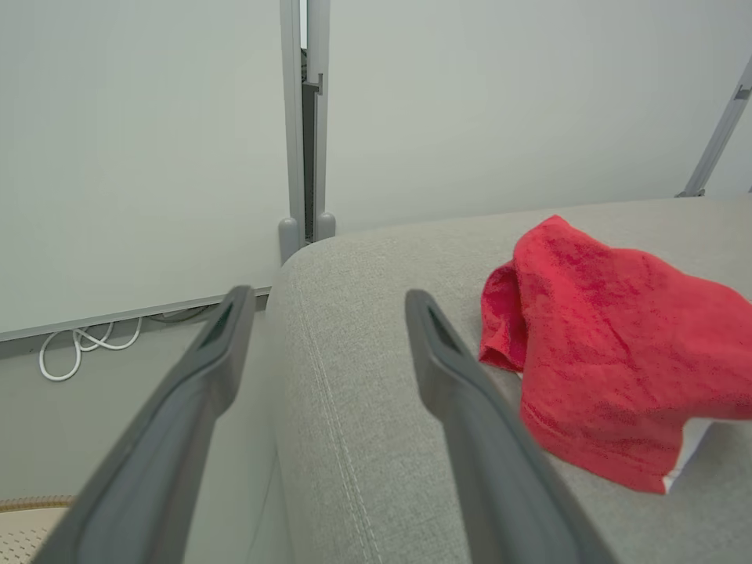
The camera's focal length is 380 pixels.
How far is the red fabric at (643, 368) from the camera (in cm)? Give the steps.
Real size ≈ 12.9 cm
Endpoints: (598, 475), (683, 274)
Size in the image = √((683 − 598)² + (475 − 274)²) = 218 px
Distance from the camera = focal length × real size / size in the image = 380 × 12.9 / 218 = 22.5 cm
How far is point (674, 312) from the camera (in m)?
0.205
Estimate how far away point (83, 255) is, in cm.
69.1
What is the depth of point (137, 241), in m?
0.708
